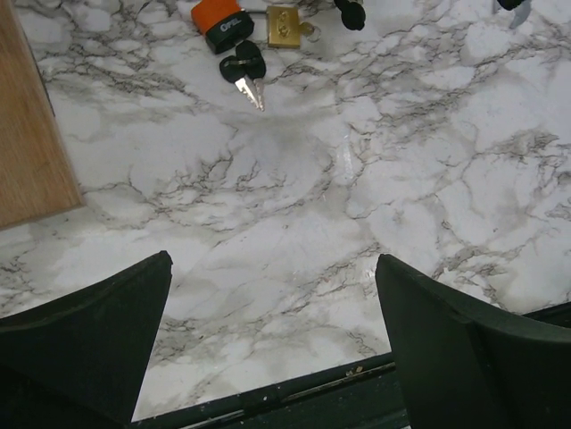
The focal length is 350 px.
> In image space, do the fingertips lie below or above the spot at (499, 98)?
The fingertips appear below the spot at (499, 98) in the camera image.
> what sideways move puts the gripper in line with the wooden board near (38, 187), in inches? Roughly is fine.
About 8 inches left.
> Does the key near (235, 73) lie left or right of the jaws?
Looks like left.
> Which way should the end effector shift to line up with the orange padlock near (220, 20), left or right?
Left, I think.
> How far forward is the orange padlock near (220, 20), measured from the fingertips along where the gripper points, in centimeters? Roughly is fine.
I'd say 26 centimeters.
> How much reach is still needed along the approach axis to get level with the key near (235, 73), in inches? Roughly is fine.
Roughly 9 inches ahead of the tips.
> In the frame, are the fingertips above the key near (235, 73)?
No.
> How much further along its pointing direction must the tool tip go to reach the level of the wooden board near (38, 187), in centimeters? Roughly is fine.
12 centimeters or so.
